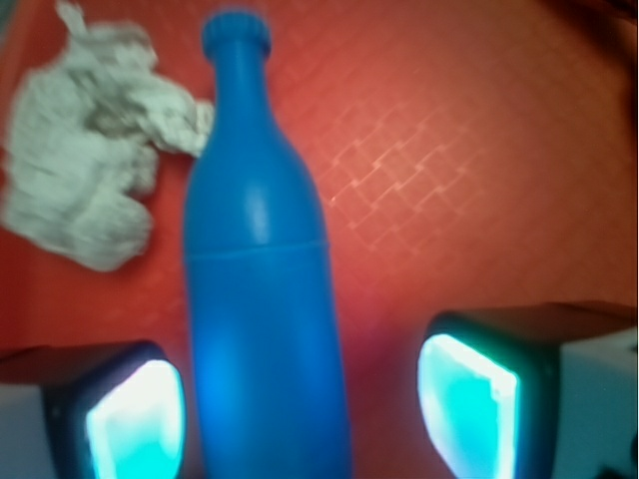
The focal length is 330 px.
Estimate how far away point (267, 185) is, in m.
0.07
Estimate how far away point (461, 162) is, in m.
0.09
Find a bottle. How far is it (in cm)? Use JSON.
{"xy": [267, 358], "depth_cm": 6.3}
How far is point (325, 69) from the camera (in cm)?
9.6
